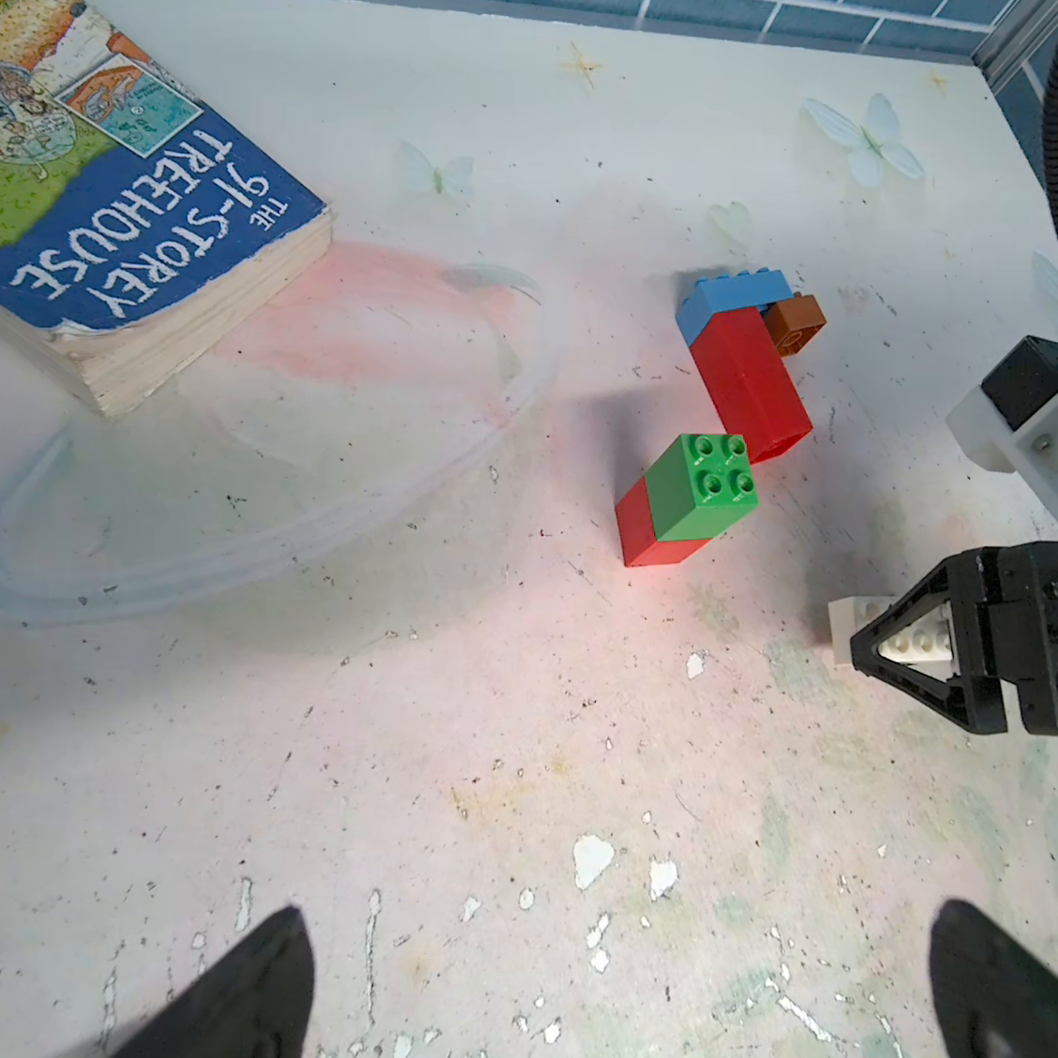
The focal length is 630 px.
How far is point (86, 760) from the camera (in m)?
0.225
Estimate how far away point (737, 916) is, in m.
0.293
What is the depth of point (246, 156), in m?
0.284
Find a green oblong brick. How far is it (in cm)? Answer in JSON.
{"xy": [700, 478], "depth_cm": 26.2}
